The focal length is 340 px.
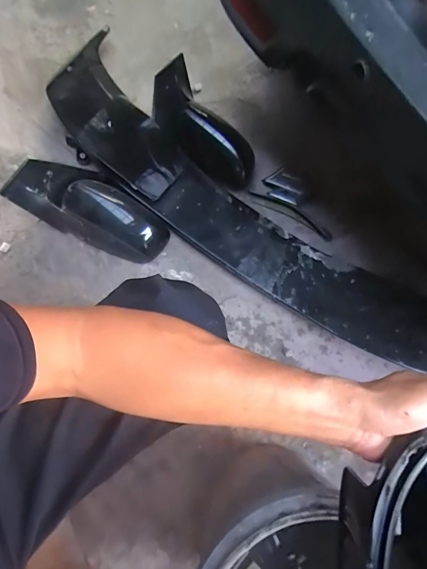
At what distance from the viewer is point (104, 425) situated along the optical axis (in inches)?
14.13

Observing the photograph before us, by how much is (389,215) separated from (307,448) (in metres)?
0.579

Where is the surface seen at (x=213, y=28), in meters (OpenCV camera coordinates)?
(-0.001, -0.752, 1.005)

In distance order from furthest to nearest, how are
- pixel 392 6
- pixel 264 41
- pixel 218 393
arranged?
1. pixel 264 41
2. pixel 392 6
3. pixel 218 393

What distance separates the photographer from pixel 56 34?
0.986 metres

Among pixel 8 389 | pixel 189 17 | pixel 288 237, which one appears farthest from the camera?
pixel 189 17

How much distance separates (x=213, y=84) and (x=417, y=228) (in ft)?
2.197

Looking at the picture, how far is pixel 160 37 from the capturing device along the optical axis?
996 millimetres

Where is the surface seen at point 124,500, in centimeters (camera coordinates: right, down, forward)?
(-18.2, 44.2, 70.0)

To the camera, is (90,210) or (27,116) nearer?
(90,210)

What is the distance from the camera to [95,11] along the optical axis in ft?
3.269

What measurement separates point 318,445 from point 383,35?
69.7 cm

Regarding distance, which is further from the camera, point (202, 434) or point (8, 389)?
point (202, 434)

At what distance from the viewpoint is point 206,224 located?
2.587ft

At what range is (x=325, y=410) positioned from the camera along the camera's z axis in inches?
11.22

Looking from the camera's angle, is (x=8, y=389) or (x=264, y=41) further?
(x=264, y=41)

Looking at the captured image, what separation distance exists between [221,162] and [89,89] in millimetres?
369

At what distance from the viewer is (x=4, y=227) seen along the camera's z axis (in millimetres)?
799

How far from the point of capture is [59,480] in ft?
1.203

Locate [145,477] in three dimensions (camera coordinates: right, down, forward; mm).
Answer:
(-141, 401, 714)

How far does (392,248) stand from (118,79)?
2.995 ft

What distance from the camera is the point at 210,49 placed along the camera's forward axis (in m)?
0.998

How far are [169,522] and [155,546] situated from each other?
4.8cm
